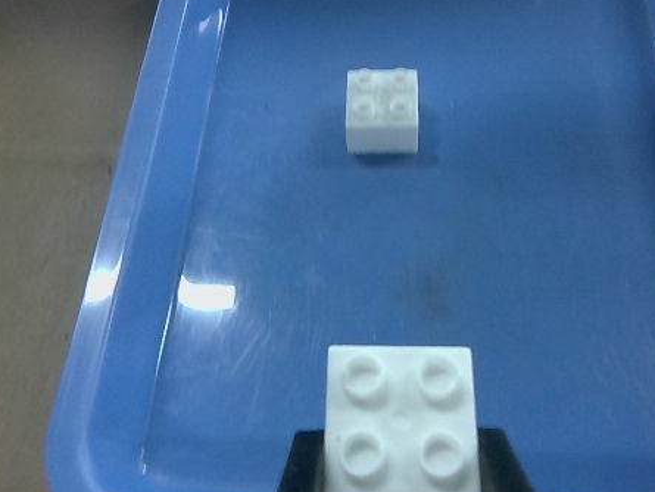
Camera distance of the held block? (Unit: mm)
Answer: Approximately 146mm.
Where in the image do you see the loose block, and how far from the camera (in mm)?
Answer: (383, 109), 299mm
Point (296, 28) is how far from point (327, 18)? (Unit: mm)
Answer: Approximately 17mm.
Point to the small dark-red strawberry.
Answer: I don't see the small dark-red strawberry anywhere in the frame.
